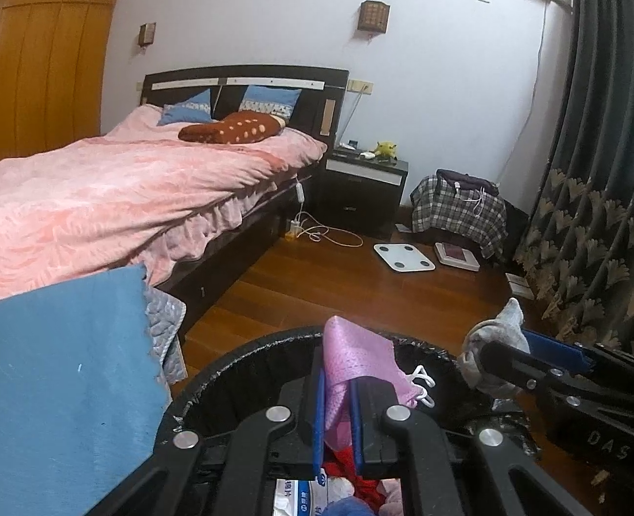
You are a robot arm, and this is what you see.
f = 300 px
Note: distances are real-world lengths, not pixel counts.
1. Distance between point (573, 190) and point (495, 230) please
616 millimeters
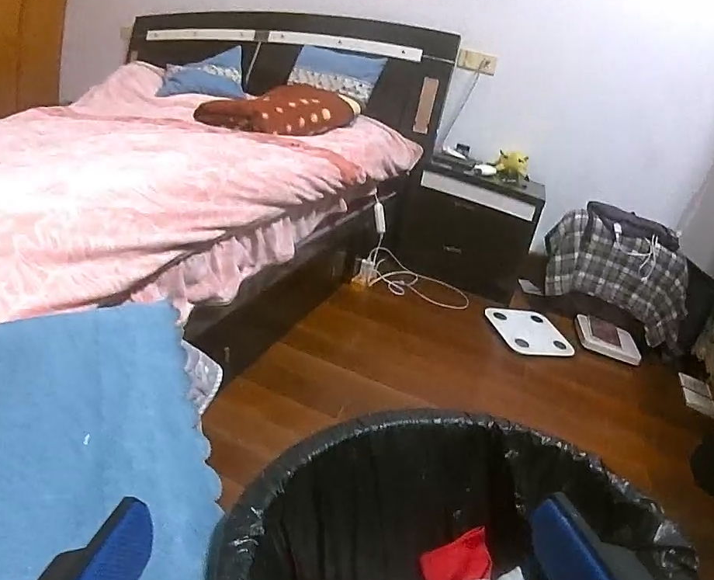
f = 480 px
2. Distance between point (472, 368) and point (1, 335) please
1254 millimeters
